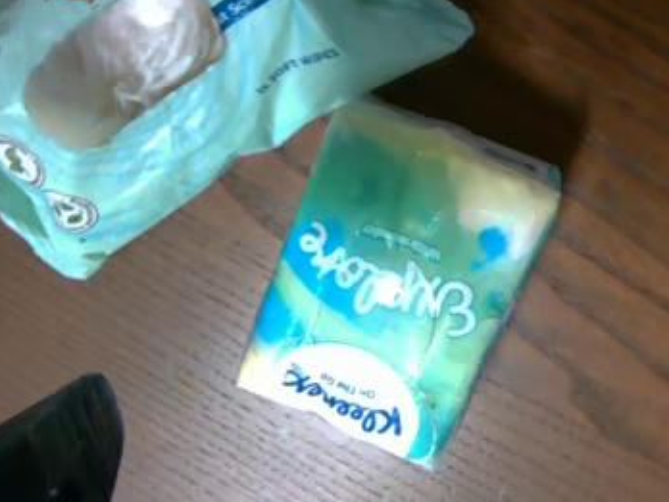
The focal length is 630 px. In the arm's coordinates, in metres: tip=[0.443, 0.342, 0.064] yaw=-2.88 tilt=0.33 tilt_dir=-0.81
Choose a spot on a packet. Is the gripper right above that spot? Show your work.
Packet: at (208, 20)
Going straight down, the gripper lands at: (448, 322)
Gap right in the picture ~ -0.046 m
Gap up in the picture ~ 0.062 m
Picture right, in the arm's axes = (cos(yaw), sin(yaw)) = (cos(-2.88), sin(-2.88)) = (-0.966, -0.259)
Picture up, in the arm's axes = (-sin(yaw), cos(yaw)) = (0.259, -0.966)
Move = gap right * picture right + gap up * picture up = -0.046 * (-0.966, -0.259) + 0.062 * (0.259, -0.966) = (0.060, -0.048) m
New position = tip + move = (0.443, 0.342) + (0.060, -0.048) = (0.503, 0.294) m
Distance to move = sqrt(0.060**2 + (-0.048)**2) = 0.077 m
Lined up (within 0.02 m)? 0.077 >= 0.02, so no
